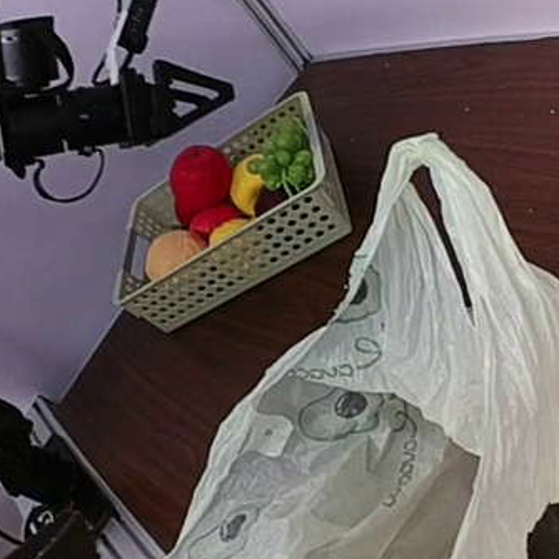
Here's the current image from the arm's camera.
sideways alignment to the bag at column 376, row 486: Right by 42 millimetres.
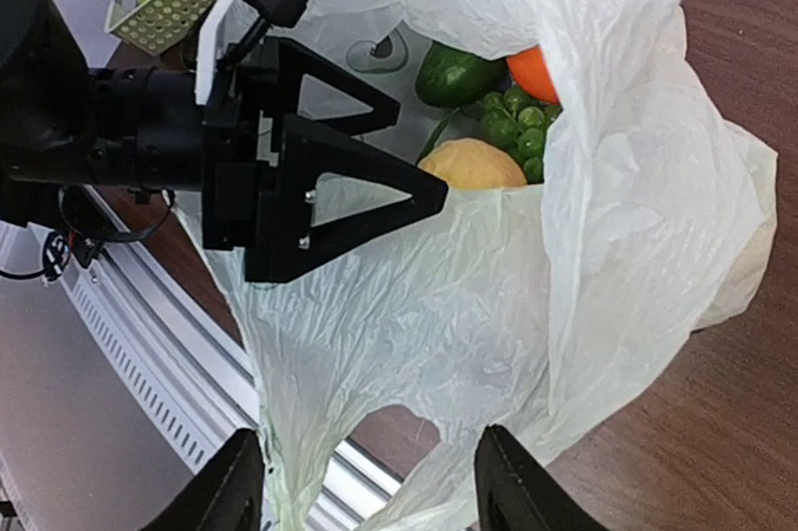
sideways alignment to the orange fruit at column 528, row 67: Right by 103 millimetres.
